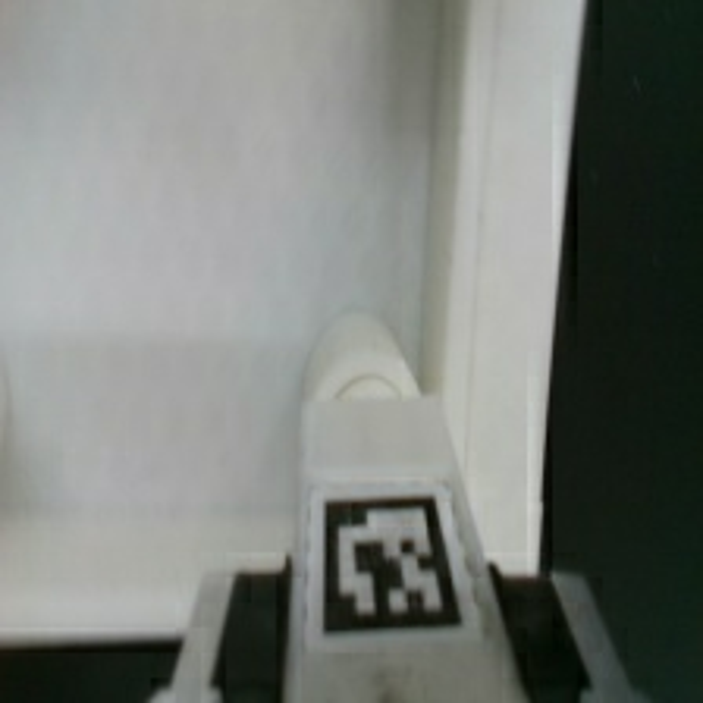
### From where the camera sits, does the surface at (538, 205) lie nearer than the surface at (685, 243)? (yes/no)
yes

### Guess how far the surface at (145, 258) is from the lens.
around 140mm

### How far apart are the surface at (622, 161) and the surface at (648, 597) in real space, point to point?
around 85mm

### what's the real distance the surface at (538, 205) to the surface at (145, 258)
around 106mm

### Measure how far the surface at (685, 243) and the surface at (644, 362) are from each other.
around 24mm

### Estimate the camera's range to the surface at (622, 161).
around 151mm

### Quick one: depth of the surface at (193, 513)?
around 150mm

